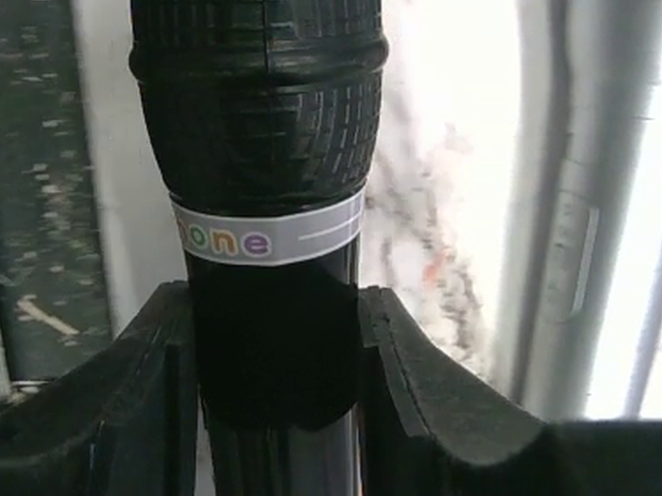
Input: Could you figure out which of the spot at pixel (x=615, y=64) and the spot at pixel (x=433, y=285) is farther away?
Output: the spot at pixel (x=433, y=285)
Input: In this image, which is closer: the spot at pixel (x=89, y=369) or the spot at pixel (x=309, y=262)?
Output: the spot at pixel (x=89, y=369)
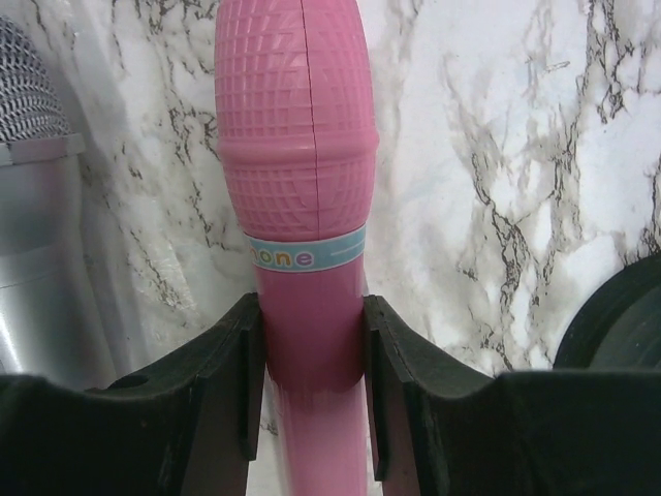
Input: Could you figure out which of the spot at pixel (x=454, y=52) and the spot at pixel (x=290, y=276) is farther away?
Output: the spot at pixel (x=454, y=52)
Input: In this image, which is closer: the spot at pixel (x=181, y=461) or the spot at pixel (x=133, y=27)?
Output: the spot at pixel (x=181, y=461)
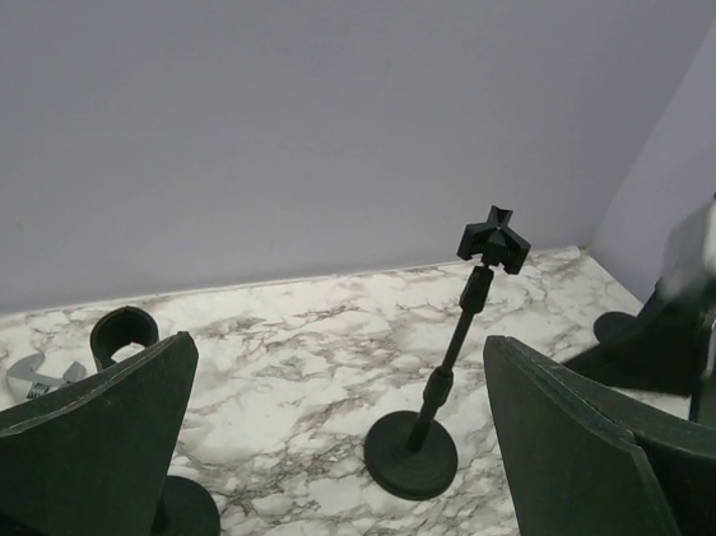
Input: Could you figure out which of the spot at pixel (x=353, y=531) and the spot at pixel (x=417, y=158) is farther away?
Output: the spot at pixel (x=417, y=158)
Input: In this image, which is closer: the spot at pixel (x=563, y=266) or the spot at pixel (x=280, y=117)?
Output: the spot at pixel (x=280, y=117)
